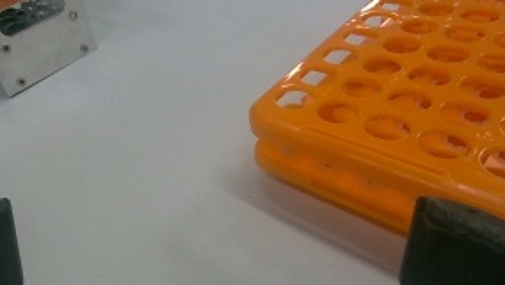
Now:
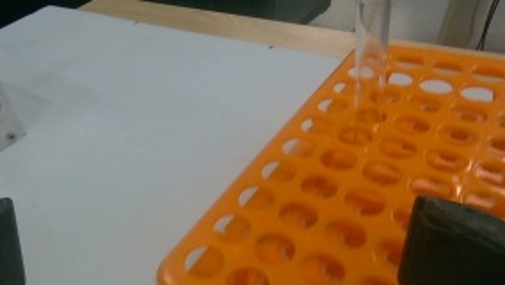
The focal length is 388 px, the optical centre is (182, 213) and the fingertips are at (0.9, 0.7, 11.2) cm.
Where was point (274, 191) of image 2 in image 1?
[358, 51]
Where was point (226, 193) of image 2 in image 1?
[312, 54]
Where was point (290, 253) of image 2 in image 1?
[377, 91]
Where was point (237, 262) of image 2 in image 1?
[326, 98]
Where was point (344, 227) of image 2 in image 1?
[428, 71]
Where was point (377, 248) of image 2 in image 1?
[463, 83]
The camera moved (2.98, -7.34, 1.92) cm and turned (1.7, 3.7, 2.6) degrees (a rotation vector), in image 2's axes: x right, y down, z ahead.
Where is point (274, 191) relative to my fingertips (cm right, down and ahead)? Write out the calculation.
In image 1: (358, 51)
Lens distortion: small
With the camera's turn undone = (358, 51) rotated by (-1.7, -3.7, -2.6) degrees = (320, 61)
Parallax in y = 61 − 191 = -130 px
Pixels from centre = 61 − 213 = -152 px
Depth = (focal length × move down − pixels from centre × move ahead) ÷ parallax = (388 × (-7.34) − (-152) × 1.92) ÷ (-130) = (-2847.92 − (-291.84)) ÷ (-130) = -2556.08 ÷ (-130) = 19.7 cm
Right of the camera = (x − centre x) × depth ÷ focal length = (274 − 182) × 19.7 ÷ 388 = 4.7 cm
Down from the camera = (y − centre y) × depth ÷ focal length = (191 − 213) × 19.7 ÷ 388 = -1.1 cm
From the fingertips = (right, down, depth) − fingertips = (4.7, -1.1, 19.7) − (0.9, 0.7, 11.2) = (3.8, -1.8, 8.5) cm
Is that point where the fingertips would close? no
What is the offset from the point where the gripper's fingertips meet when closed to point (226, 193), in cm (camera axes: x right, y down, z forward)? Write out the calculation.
In image 1: (312, 54)
Lens distortion: small
With the camera's turn undone = (312, 54) rotated by (-1.7, -3.7, -2.6) degrees = (277, 65)
Parallax in y = 65 − 193 = -128 px
Pixels from centre = 65 − 213 = -148 px
Depth = (focal length × move down − pixels from centre × move ahead) ÷ parallax = (388 × (-7.34) − (-148) × 1.92) ÷ (-128) = (-2847.92 − (-284.16)) ÷ (-128) = -2563.76 ÷ (-128) = 20.0 cm
Right of the camera = (x − centre x) × depth ÷ focal length = (226 − 182) × 20.0 ÷ 388 = 2.3 cm
Down from the camera = (y − centre y) × depth ÷ focal length = (193 − 213) × 20.0 ÷ 388 = -1.0 cm
From the fingertips = (right, down, depth) − fingertips = (2.3, -1.0, 20.0) − (0.9, 0.7, 11.2) = (1.4, -1.7, 8.8) cm
Is that point where the fingertips would close? no
